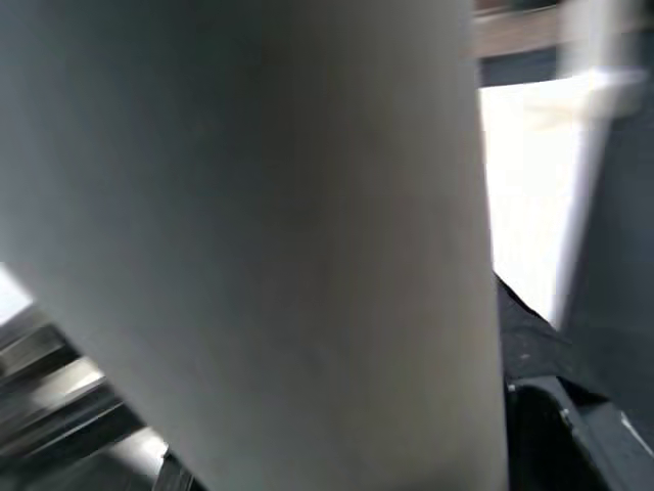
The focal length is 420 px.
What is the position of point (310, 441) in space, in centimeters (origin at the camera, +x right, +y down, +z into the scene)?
(-0.2, 3.0, 6.1)

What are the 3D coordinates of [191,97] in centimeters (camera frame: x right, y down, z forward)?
(-1.3, -1.4, 4.1)

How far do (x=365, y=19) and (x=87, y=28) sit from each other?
27 mm

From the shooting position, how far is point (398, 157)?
0.046 meters

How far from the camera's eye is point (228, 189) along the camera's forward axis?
0.044 m

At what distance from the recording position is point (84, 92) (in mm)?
42

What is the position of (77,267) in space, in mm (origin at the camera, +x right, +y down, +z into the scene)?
(-30, 3, 50)

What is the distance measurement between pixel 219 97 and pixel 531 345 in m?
0.059

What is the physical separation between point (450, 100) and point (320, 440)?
0.163ft

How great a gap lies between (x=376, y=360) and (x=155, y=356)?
2.9 cm

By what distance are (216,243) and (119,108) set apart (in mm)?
17

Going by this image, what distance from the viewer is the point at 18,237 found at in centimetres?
5.0

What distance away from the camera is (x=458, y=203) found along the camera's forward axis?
52 millimetres

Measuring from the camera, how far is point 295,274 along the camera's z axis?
0.158ft

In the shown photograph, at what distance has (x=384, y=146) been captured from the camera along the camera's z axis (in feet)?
0.148

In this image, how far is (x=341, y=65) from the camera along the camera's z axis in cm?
4.2

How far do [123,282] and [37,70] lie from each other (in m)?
0.024

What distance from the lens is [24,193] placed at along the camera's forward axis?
4.7 centimetres
